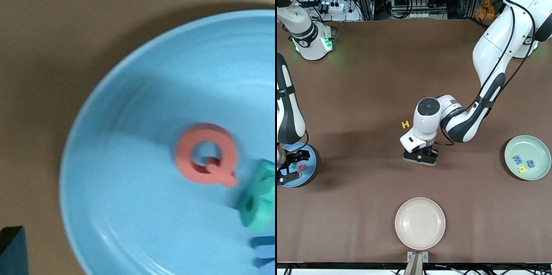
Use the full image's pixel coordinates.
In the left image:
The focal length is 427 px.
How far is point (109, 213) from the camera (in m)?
0.236
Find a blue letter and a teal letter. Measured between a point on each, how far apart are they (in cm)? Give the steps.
Blue letter: pixel (269, 253), depth ≈ 24.2 cm
Teal letter: pixel (263, 195), depth ≈ 21.8 cm
Difference in the image plane ≈ 4.1 cm
Depth difference = 24.2 - 21.8 = 2.4 cm
Straight-line distance = √(difference in the image plane² + depth difference²) = √(4.1² + 2.4²) = 4.8 cm
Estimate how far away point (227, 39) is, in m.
0.207
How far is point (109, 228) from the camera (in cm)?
23.7
